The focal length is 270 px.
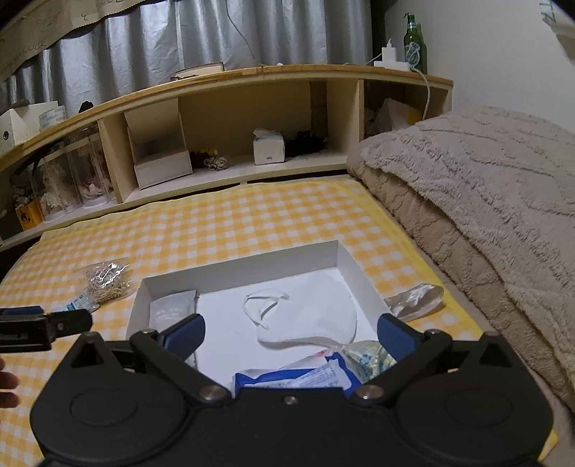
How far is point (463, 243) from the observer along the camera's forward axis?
370 mm

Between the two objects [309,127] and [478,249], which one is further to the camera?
[309,127]

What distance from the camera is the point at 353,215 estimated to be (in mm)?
551

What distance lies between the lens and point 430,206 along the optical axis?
0.432 m

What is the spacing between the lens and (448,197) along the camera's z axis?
38.6 centimetres

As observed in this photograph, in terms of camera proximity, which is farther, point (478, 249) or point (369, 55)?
point (369, 55)

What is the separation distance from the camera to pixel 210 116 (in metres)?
0.774

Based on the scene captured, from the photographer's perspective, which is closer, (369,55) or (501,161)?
(501,161)

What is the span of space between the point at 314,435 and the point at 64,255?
2.326 ft

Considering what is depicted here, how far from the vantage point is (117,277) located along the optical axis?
39.3cm

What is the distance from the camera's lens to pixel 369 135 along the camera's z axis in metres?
0.854

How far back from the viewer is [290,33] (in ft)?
2.377

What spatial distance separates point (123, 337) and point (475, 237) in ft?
1.832

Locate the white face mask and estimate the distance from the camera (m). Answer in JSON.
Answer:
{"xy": [316, 313], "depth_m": 0.355}

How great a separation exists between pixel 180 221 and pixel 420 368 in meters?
0.588

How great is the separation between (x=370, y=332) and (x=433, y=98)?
0.837 metres

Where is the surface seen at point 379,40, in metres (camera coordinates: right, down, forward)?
(0.372, -0.904, 0.852)

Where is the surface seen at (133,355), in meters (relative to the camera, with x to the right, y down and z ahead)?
(-0.056, 0.037, 0.076)
